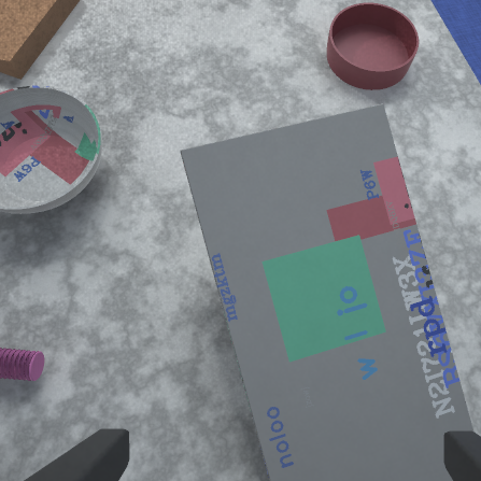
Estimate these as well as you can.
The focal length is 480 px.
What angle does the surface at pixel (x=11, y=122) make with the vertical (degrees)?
41
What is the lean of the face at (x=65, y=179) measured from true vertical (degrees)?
90
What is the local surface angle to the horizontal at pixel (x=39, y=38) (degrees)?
90
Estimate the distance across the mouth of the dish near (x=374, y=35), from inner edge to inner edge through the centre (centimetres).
6.2
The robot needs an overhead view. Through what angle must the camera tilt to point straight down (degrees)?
23
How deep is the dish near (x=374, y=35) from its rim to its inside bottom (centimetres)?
1.8
